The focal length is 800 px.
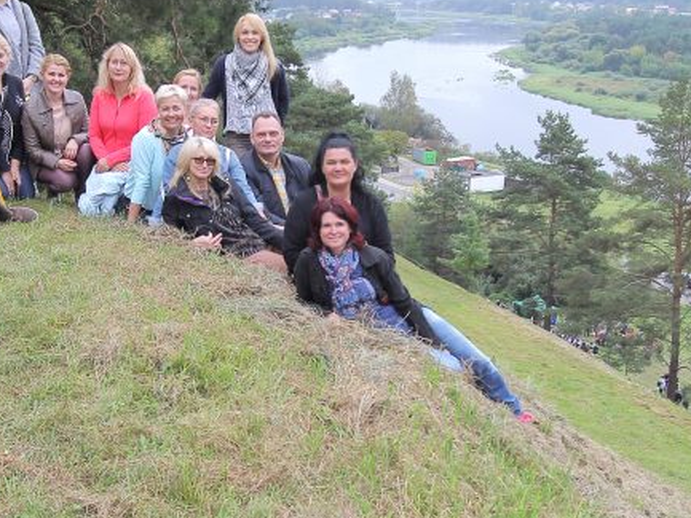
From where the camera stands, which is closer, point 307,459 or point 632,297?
point 307,459

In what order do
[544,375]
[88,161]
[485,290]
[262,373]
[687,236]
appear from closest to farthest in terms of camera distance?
1. [262,373]
2. [88,161]
3. [544,375]
4. [687,236]
5. [485,290]

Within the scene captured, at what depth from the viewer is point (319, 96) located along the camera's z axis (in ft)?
115

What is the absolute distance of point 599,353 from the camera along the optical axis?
33.1 m

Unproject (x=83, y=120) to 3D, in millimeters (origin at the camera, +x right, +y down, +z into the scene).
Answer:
(-2756, -1440, 8513)

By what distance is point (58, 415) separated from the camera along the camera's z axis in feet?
12.8

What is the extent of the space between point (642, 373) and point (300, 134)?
17.8 meters

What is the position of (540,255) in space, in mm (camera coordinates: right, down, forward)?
(9482, -69, 39621)

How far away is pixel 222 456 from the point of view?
146 inches

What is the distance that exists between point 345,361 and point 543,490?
1.41m

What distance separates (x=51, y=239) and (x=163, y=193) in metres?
1.02

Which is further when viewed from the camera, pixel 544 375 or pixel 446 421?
pixel 544 375

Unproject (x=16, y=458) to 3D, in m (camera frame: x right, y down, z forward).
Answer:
(-1.52, 0.92, 3.59)

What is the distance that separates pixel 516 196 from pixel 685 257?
37.9ft

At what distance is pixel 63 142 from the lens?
325 inches

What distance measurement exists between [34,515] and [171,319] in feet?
6.26

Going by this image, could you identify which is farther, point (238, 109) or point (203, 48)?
point (203, 48)

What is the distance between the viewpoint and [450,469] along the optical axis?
3.85 meters

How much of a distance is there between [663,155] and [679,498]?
2615cm

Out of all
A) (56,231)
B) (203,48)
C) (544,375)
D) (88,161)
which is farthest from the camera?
(544,375)

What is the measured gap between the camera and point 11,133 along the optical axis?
7.72 meters

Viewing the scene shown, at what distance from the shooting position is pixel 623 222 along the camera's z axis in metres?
34.0

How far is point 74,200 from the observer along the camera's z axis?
8261 millimetres
